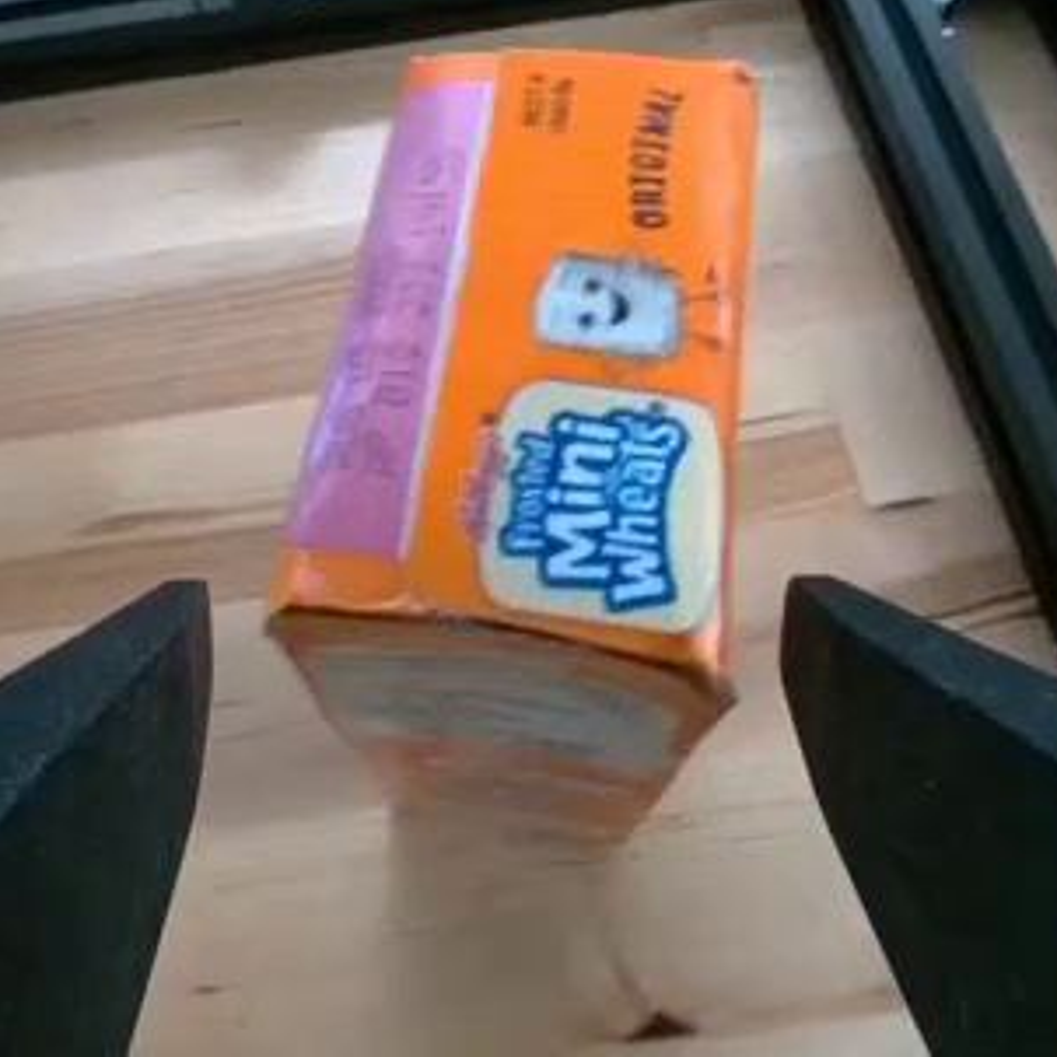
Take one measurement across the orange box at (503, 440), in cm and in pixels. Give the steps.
Physical span ≈ 4.0 cm
Edges: (312, 433), (732, 449)
Span in pixels = √((732 - 312)² + (449 - 433)²) = 420 px
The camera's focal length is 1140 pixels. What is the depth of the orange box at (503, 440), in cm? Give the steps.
Depth = focal length × physical span / span in pixels = 1140 × 4.0 / 420 = 10.9 cm
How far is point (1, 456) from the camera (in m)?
0.248
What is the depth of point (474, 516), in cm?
10.5
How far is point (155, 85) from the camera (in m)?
0.290
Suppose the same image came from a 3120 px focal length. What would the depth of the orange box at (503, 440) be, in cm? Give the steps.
Depth = focal length × physical span / span in pixels = 3120 × 4.0 / 420 = 29.7 cm
